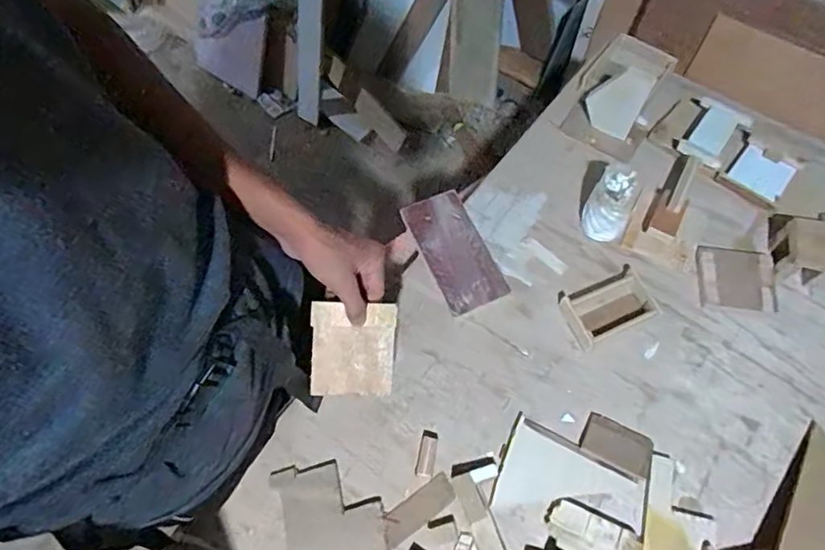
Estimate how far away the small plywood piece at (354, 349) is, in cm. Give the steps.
Endpoints: (334, 301), (334, 396)
Actual size ≈ 10.2 cm
Apparent size = 396 - 301 = 95 px
Focal length ≈ 540 px
Distance from the camera = focal length × actual size / apparent size = 540 × 10.2 / 95 = 58.0 cm
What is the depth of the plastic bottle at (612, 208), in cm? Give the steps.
Endpoints: (625, 164), (594, 242)
Actual size ≈ 12.0 cm
Apparent size = √((625 - 594)² + (242 - 164)²) = 84 px
Distance from the camera = focal length × actual size / apparent size = 540 × 12.0 / 84 = 77.1 cm
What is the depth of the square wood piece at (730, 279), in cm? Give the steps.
Endpoints: (696, 278), (774, 278)
Actual size ≈ 11.1 cm
Apparent size = 774 - 696 = 78 px
Distance from the camera = focal length × actual size / apparent size = 540 × 11.1 / 78 = 76.8 cm
